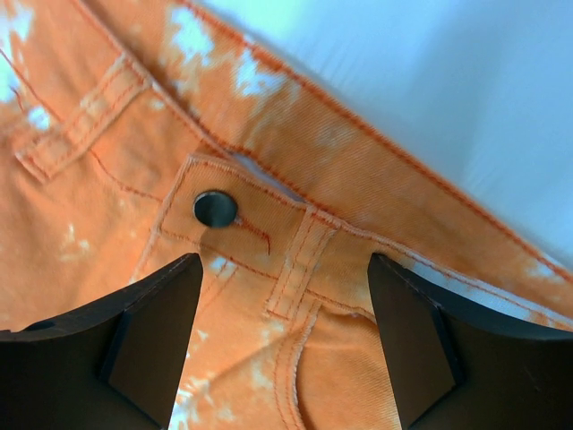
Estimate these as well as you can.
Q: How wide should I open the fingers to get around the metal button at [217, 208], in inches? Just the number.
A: 0.7
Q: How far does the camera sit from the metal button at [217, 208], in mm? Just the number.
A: 141
